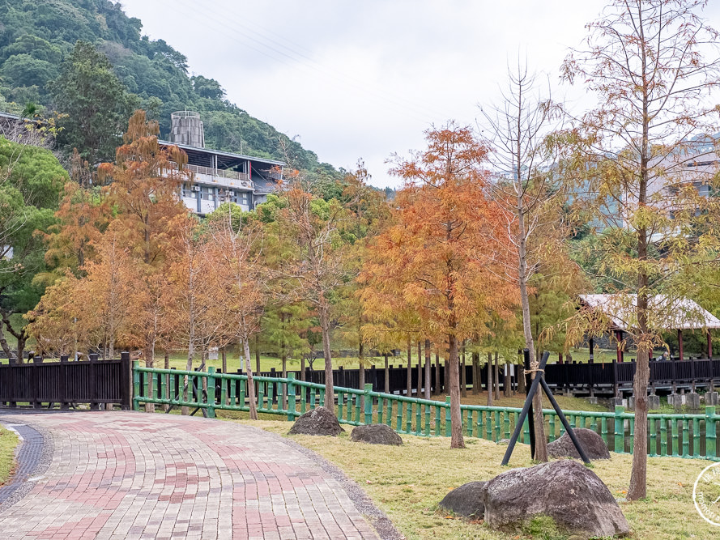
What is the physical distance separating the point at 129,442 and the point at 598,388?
1011 inches

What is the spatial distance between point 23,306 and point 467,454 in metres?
20.7

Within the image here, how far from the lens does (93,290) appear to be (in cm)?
2160

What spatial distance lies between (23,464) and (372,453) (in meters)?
4.84

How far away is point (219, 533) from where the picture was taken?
6769 millimetres

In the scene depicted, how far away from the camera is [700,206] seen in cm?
848

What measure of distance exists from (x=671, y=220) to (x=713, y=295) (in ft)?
3.06

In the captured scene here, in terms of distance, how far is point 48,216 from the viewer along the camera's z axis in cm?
2718

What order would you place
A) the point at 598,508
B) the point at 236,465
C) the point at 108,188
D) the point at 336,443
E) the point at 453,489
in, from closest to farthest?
the point at 598,508, the point at 453,489, the point at 236,465, the point at 336,443, the point at 108,188

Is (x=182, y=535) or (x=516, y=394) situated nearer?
(x=182, y=535)

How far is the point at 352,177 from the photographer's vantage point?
103 feet

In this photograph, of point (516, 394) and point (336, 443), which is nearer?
point (336, 443)

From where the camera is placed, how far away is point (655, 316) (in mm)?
8479

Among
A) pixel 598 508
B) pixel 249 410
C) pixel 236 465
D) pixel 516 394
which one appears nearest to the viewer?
pixel 598 508

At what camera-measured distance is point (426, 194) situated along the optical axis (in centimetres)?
1386

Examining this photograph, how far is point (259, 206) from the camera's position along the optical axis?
33947mm

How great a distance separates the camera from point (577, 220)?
927 cm

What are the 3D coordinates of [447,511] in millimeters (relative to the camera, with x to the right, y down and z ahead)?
(870, 2400, 7676)

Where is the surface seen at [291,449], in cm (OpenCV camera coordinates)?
(-103, 271, 1166)

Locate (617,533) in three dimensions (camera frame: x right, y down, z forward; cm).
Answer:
(225, 230, 672)

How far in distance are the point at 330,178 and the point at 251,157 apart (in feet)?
65.6

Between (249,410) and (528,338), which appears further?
(249,410)

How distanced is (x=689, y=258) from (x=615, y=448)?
25.1ft
